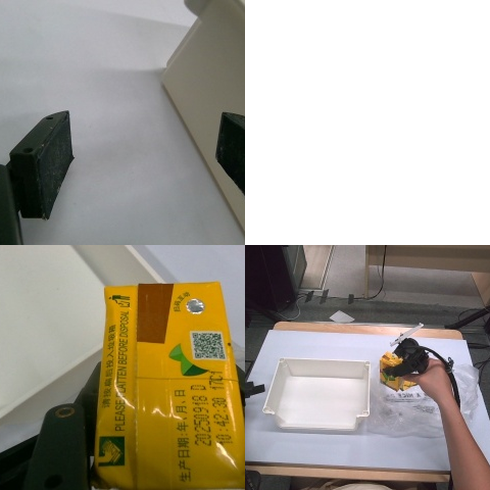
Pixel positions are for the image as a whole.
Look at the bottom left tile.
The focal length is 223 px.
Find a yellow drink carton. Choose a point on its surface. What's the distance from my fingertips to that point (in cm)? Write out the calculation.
Where the fingertips would meet: pixel (169, 380), depth ≈ 11.2 cm
Yellow drink carton: pixel (165, 393), depth ≈ 7.2 cm
Forward = object depth - fingertip depth = 7.2 - 11.2 = -4.0 cm
Right of the fingertips ≈ -0.4 cm
Down from the fingertips ≈ 0.2 cm
Total distance = √(forward² + right² + down²) = √((-4.0)² + (-0.4)² + 0.2²) = 4.0 cm
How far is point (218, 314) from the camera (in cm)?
8.3
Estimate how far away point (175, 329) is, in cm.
8.1
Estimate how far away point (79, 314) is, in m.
0.256
